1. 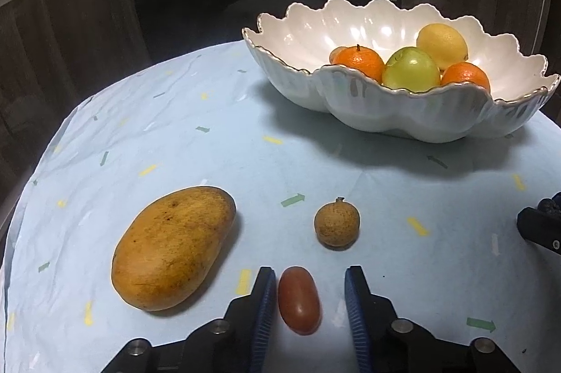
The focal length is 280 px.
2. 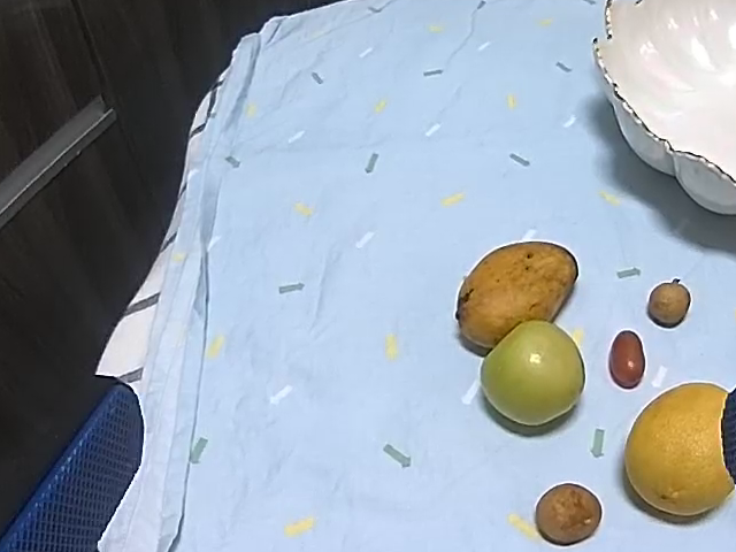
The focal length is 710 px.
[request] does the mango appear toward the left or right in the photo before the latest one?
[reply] left
